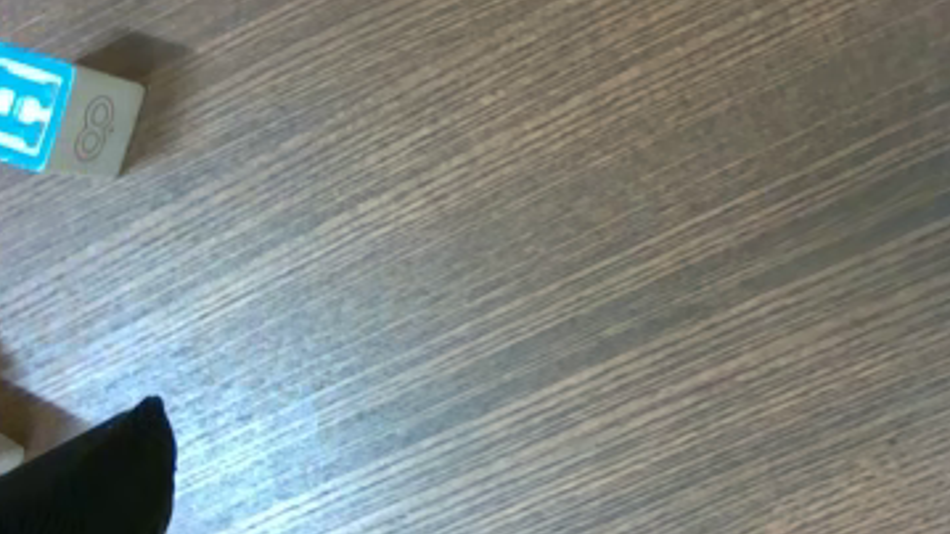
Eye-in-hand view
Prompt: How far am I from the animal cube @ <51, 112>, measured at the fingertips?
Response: roughly 20.1 cm

